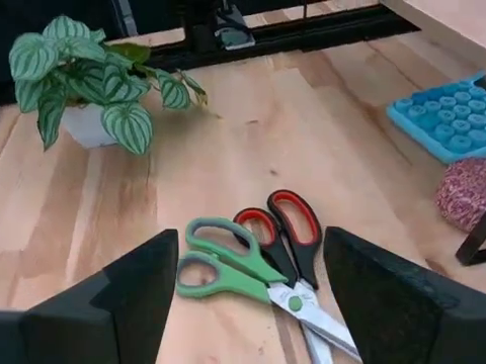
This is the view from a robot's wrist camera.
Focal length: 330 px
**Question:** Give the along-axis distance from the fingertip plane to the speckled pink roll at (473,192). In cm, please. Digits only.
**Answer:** 14.5

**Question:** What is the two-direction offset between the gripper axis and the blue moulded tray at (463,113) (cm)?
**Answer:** right 24.7 / up 0.6

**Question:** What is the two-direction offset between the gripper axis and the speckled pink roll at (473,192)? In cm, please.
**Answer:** right 19.2 / down 4.1

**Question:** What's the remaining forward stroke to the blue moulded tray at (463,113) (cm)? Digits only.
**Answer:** 25.3

